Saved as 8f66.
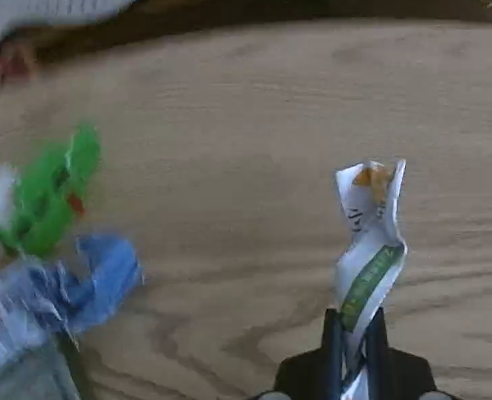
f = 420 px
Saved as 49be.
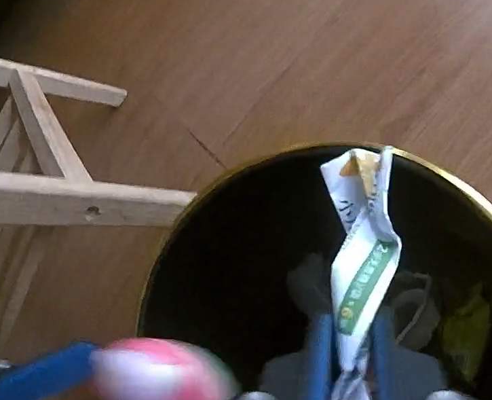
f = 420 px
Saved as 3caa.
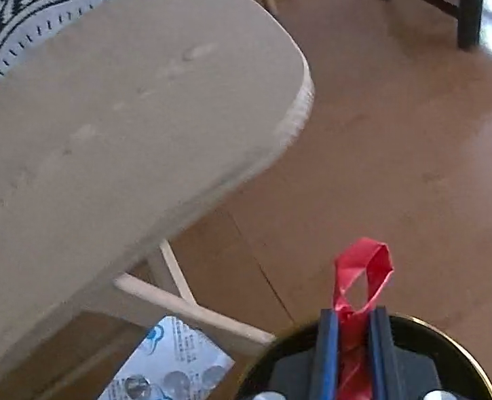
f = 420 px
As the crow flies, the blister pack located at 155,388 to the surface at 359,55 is 1031 millimetres.
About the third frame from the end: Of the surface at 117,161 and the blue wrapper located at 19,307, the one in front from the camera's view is the blue wrapper located at 19,307.
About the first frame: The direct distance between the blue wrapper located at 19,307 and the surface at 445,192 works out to 184 millimetres.
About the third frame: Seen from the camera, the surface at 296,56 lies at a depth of 303 millimetres.
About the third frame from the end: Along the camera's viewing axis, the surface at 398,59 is 224 millimetres out.
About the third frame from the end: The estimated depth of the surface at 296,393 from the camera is 76 millimetres.
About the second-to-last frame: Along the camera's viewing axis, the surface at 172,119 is 696 millimetres out.
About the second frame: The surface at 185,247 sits 258 millimetres from the camera.
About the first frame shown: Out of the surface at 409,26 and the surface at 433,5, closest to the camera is the surface at 409,26.
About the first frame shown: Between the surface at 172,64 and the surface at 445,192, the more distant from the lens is the surface at 172,64.
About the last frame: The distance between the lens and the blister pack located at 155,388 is 166 millimetres.
